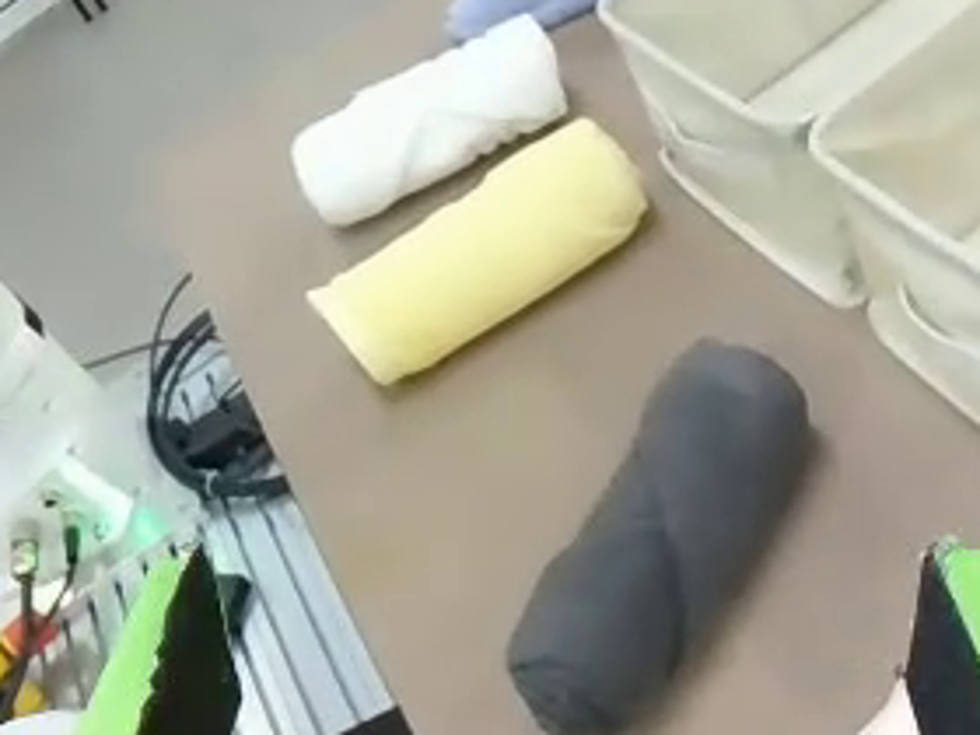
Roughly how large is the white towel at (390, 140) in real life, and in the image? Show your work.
True size ≈ 21.4 cm
Edges: (301, 187), (555, 55)
Size in the image = √((555 − 301)² + (187 − 55)²) = 286 px
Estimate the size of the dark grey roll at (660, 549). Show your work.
True size ≈ 20.8 cm
Edges: (551, 730), (772, 365)
Size in the image = √((772 − 551)² + (730 − 365)²) = 427 px
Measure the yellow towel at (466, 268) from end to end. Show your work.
True size ≈ 21.2 cm
Edges: (350, 348), (627, 158)
Size in the image = √((627 − 350)² + (348 − 158)²) = 336 px
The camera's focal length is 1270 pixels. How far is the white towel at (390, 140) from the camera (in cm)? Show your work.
Depth = focal length × true size / size in the image = 1270 × 21.4 / 286 = 95.0 cm
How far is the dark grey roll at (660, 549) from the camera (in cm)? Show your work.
Depth = focal length × true size / size in the image = 1270 × 20.8 / 427 = 61.9 cm
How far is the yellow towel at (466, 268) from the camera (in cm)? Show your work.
Depth = focal length × true size / size in the image = 1270 × 21.2 / 336 = 80.1 cm
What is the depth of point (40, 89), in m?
3.696
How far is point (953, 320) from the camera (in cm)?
56.2
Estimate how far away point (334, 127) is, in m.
0.953
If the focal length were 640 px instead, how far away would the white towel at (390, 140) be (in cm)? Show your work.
Depth = focal length × true size / size in the image = 640 × 21.4 / 286 = 47.9 cm
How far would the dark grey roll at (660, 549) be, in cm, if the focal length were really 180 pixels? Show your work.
Depth = focal length × true size / size in the image = 180 × 20.8 / 427 = 8.8 cm
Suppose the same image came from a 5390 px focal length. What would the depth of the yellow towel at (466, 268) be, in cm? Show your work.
Depth = focal length × true size / size in the image = 5390 × 21.2 / 336 = 340.1 cm
